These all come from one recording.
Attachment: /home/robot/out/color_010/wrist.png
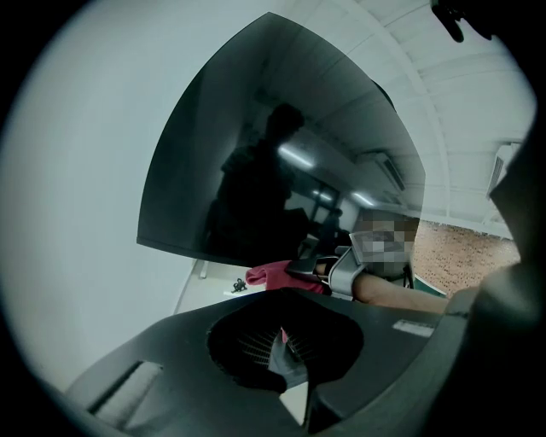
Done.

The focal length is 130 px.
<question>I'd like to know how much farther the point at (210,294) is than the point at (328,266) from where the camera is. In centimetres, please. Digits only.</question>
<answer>111.7</answer>
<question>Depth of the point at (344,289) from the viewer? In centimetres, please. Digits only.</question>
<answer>12.3</answer>
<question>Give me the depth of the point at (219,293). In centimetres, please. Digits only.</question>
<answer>137.6</answer>
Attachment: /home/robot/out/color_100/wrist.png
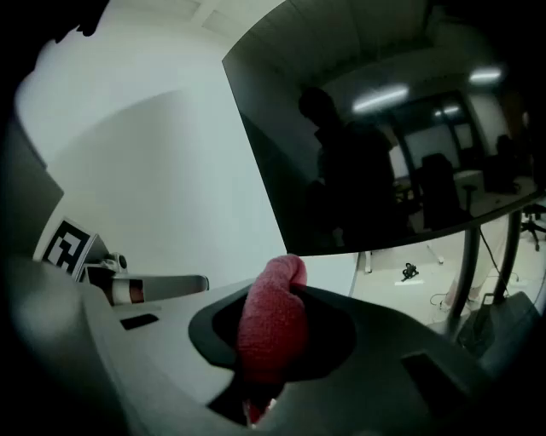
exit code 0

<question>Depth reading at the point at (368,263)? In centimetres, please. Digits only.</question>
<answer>139.8</answer>
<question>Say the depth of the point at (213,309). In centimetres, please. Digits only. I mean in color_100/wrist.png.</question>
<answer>6.3</answer>
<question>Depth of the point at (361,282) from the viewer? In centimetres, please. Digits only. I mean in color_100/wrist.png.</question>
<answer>125.6</answer>
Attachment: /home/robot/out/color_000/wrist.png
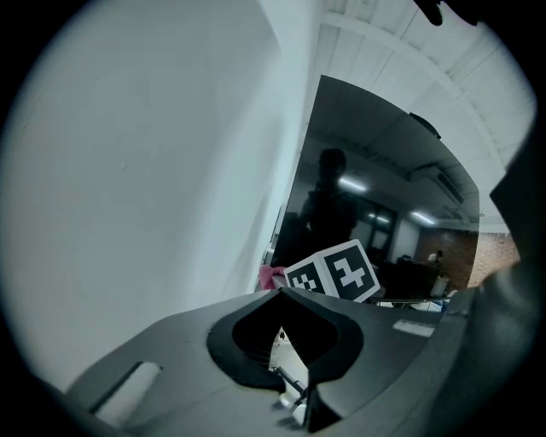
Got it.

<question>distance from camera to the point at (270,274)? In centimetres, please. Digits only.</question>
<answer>26.7</answer>
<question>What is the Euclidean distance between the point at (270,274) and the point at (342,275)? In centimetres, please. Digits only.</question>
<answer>18.1</answer>
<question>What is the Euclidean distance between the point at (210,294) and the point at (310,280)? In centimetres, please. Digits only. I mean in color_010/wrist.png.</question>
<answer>158.6</answer>
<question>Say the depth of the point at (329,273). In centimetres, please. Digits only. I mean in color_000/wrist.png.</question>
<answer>11.6</answer>
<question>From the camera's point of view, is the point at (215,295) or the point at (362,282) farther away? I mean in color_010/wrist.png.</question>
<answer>point at (215,295)</answer>
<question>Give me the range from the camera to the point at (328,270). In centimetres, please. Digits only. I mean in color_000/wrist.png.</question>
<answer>11.8</answer>
